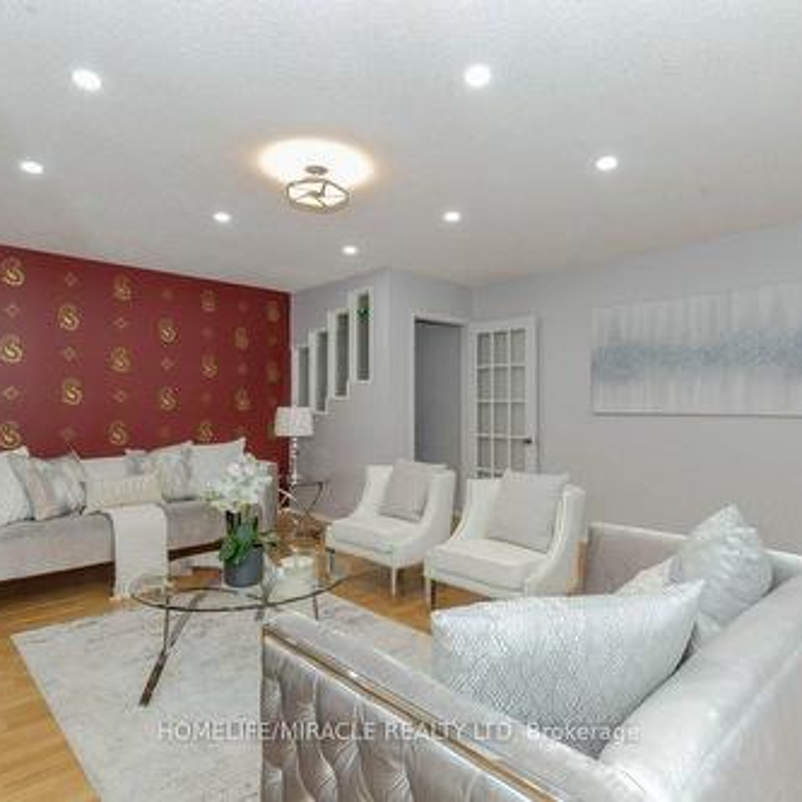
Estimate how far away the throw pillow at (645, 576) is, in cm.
165.9
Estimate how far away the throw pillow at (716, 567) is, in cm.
151.0
